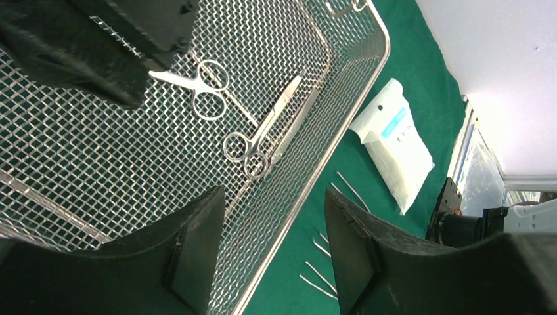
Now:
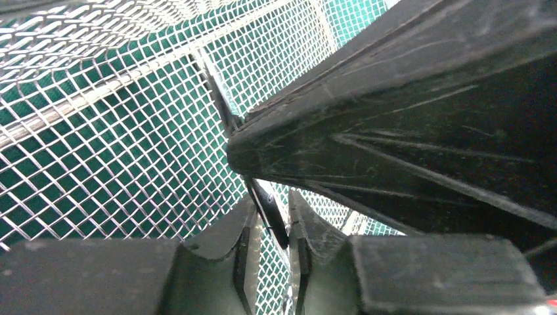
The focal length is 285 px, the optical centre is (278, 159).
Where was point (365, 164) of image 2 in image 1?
out of view
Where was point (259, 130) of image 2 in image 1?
moved
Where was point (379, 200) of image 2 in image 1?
moved
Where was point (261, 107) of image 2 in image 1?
moved
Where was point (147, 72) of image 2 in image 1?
out of view
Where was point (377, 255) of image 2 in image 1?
on the gripper
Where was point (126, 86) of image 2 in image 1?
out of view
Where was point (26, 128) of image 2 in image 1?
out of view
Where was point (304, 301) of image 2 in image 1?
on the gripper
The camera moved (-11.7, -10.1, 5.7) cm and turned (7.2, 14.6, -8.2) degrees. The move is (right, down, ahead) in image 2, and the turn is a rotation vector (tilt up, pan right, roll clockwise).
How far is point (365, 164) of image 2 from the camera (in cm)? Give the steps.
Match in image 1: out of view, so can't triangulate
Depth ≈ 7.3 cm
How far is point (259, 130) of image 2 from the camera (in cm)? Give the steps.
Match in image 1: it moved, so can't triangulate
Depth ≈ 7.3 cm
